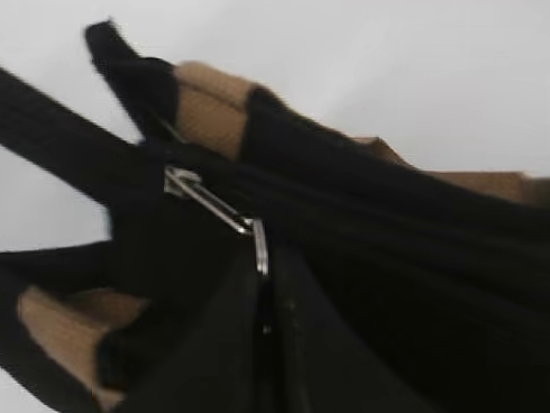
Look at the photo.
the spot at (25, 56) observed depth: 18.4 inches
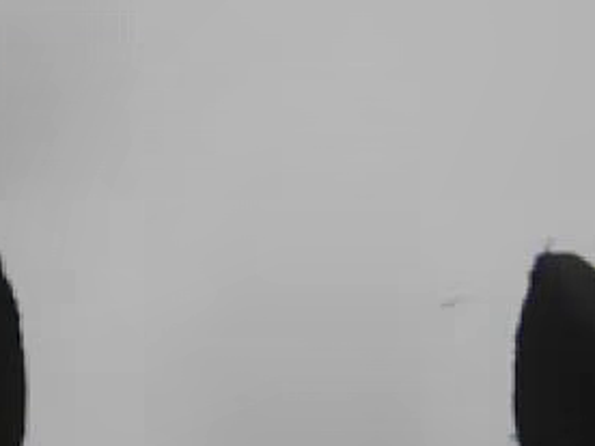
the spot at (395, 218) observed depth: 20.1 inches
